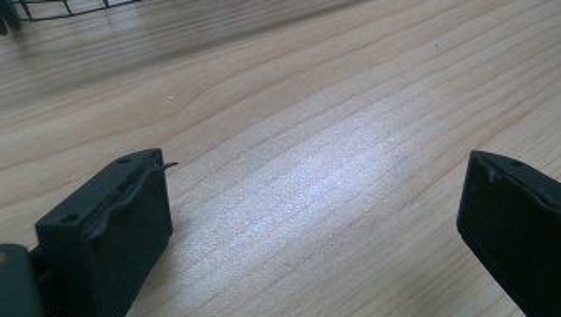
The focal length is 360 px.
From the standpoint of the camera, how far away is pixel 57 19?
0.483ft

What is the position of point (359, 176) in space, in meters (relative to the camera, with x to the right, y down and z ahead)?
(0.028, 0.007, 0.128)

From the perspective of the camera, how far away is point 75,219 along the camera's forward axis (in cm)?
6.4

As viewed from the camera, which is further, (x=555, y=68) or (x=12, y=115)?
(x=555, y=68)

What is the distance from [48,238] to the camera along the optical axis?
0.063 metres

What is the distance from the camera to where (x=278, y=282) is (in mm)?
106

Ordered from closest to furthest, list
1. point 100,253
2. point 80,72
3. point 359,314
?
1. point 100,253
2. point 359,314
3. point 80,72

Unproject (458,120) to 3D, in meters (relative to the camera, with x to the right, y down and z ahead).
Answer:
(0.074, -0.016, 0.148)

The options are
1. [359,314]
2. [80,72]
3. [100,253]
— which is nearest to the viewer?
[100,253]

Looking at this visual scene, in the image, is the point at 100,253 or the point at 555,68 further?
the point at 555,68

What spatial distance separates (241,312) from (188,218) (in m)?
0.033

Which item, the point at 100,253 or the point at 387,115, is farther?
the point at 387,115

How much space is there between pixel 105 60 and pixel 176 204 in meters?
0.066

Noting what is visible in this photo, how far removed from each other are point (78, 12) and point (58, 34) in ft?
0.043

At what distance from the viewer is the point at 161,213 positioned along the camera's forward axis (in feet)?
0.302

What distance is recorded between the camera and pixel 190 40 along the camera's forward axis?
0.150m

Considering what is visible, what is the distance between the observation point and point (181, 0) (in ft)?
0.529

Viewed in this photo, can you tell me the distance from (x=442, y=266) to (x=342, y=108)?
0.223 ft

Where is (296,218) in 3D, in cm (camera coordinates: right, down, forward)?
(0.5, 2.0, 11.7)

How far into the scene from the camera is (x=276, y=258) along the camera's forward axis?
4.33 inches

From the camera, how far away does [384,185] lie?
12.8cm

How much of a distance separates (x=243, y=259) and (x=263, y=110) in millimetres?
57
